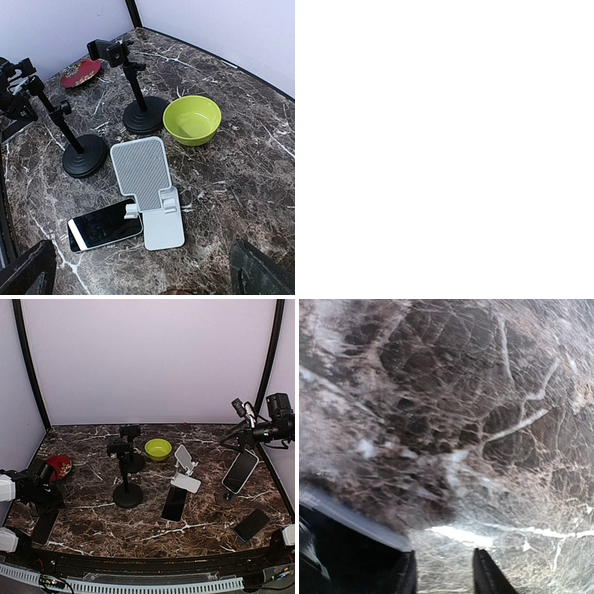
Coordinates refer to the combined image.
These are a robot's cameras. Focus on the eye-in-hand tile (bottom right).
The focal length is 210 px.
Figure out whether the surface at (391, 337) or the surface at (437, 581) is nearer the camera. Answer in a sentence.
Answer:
Of the two, the surface at (437, 581) and the surface at (391, 337), the one nearest the camera is the surface at (391, 337).
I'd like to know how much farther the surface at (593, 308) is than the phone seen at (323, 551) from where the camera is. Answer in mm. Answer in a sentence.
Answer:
Relative to the camera, the surface at (593, 308) is deeper than the phone seen at (323, 551) by 28 mm.
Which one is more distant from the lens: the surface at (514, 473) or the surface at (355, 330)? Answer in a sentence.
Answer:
Checking the surface at (514, 473) against the surface at (355, 330), the farther from the camera turns out to be the surface at (514, 473).
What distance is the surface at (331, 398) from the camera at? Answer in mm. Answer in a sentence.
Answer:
Looking through the camera, the surface at (331, 398) is about 81 mm away.
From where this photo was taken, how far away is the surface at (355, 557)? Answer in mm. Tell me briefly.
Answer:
The depth at the surface at (355, 557) is 91 mm.
